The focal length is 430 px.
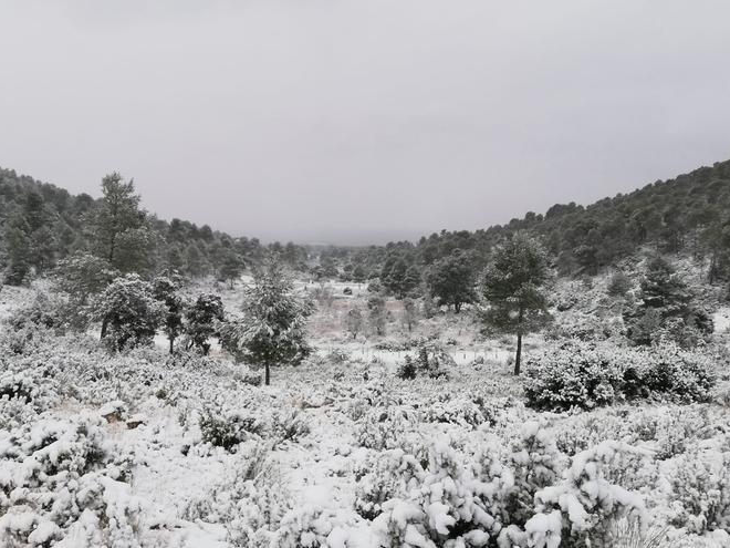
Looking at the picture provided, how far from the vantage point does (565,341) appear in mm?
31747

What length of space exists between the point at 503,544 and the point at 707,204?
59.3 meters

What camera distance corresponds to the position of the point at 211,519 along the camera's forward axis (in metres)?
5.12

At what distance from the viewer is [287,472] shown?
706 centimetres

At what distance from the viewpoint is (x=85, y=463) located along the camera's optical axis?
5274 mm

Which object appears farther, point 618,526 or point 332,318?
point 332,318

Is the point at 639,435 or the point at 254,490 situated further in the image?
the point at 639,435

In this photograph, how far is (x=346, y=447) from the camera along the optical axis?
8329 mm

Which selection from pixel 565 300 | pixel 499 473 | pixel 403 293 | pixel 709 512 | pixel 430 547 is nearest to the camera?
pixel 430 547

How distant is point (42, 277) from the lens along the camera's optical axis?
46939 millimetres

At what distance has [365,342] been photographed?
126 ft

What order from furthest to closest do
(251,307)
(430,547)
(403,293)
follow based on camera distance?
(403,293) → (251,307) → (430,547)

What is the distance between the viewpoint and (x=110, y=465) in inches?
215

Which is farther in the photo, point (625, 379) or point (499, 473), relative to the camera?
point (625, 379)

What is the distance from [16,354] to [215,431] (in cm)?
979

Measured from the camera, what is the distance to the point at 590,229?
55687mm

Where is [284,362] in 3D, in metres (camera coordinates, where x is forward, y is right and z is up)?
(19.03, -3.64, -3.97)

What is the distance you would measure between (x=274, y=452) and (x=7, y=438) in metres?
4.12

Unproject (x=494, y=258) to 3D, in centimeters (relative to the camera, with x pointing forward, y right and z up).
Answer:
(2401, 688, 82)

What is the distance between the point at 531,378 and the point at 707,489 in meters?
9.86

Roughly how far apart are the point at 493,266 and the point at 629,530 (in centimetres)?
2054

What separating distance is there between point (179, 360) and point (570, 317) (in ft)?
118

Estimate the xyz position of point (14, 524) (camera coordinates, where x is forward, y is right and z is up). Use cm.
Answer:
(383, -336, -240)
